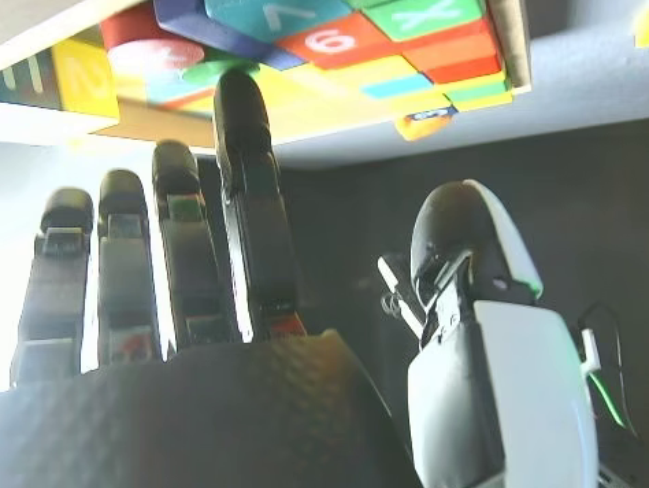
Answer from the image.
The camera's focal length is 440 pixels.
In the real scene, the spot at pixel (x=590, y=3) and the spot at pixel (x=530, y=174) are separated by 0.539m, point to point.
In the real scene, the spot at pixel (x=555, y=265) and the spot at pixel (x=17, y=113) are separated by 0.781m, point to point.
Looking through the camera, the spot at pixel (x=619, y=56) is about 0.342m away.
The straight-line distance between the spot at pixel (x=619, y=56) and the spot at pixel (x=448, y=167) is 0.429m.
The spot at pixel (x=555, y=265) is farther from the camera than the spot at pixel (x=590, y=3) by 0.508m.
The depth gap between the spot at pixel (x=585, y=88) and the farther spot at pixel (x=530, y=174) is 0.309m.
